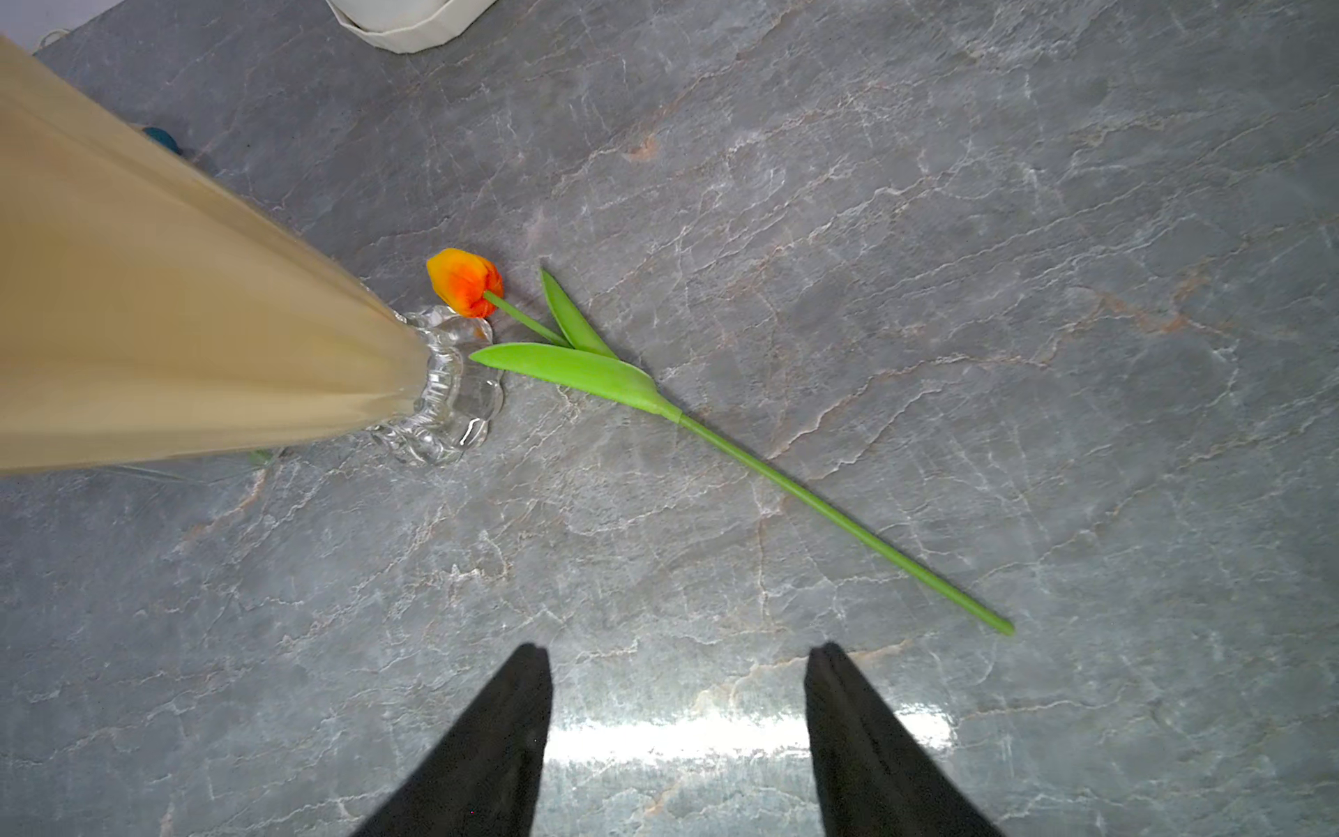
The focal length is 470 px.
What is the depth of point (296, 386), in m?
0.166
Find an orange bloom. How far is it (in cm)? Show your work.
Location: (462, 274)
Endpoints: (445, 301), (486, 260)
Size in pixels = √((486 − 445)² + (301 − 260)²) = 58 px
Real size ≈ 3.1 cm
Distance from the camera = focal length × real size / size in pixels = 470 × 3.1 / 58 = 25.1 cm
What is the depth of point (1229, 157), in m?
0.197
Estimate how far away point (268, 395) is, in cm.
15.8
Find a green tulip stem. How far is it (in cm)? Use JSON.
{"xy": [722, 443], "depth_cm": 23.1}
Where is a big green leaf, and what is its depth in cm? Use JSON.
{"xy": [602, 376], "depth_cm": 23.8}
